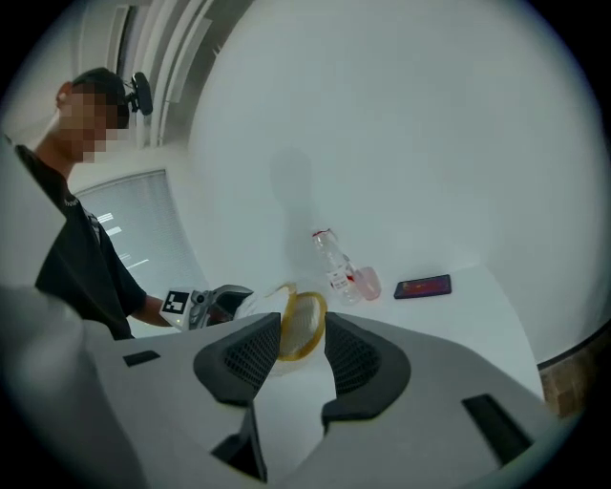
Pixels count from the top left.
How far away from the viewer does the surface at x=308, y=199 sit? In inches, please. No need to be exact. 21 in
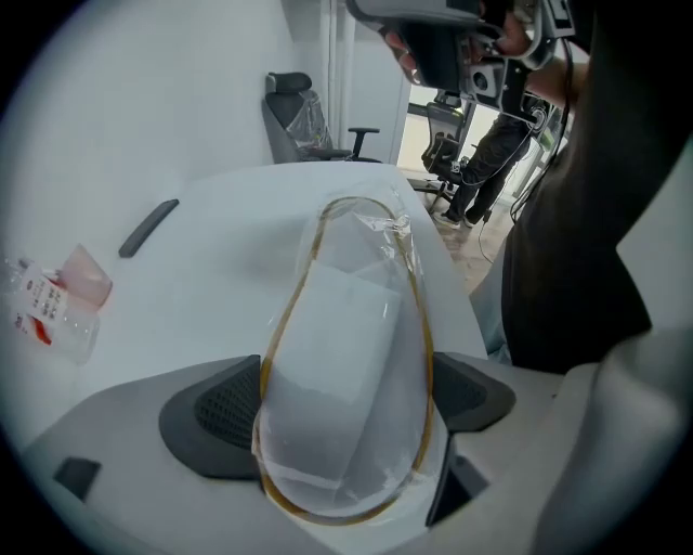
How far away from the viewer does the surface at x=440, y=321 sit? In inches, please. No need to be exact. 5 in
